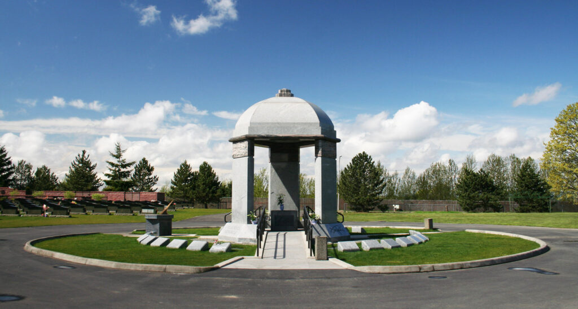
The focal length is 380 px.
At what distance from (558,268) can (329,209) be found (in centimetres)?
792

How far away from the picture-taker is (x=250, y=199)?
15.8 meters

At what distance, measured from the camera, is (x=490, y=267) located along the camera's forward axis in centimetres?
1035

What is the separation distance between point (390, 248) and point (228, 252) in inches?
221

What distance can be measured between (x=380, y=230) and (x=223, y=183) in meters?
51.5

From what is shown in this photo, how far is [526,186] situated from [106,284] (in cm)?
5104

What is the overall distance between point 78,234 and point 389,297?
16363 mm

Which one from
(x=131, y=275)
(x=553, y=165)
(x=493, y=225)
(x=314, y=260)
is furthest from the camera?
(x=553, y=165)

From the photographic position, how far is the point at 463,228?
2369 centimetres

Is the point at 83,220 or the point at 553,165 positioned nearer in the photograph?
the point at 83,220

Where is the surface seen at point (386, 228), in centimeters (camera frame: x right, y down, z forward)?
(583, 440, 2277)

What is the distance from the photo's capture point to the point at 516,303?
6.84 meters

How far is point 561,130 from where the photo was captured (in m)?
41.3

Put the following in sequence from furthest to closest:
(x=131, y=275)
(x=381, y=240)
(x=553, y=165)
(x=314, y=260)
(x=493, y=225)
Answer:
(x=553, y=165), (x=493, y=225), (x=381, y=240), (x=314, y=260), (x=131, y=275)

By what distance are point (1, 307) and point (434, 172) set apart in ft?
242

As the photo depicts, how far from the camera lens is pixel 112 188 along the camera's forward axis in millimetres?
66375

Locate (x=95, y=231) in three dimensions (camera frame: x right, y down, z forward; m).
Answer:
(-10.58, 4.19, 20.86)

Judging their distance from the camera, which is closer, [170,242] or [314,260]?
[314,260]

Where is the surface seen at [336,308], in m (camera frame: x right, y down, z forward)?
(0.82, 2.68, 6.68)

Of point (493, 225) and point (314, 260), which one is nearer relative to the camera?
point (314, 260)

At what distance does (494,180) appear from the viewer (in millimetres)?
66438

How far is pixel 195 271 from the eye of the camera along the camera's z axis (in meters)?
9.65

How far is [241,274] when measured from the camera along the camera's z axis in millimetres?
9523
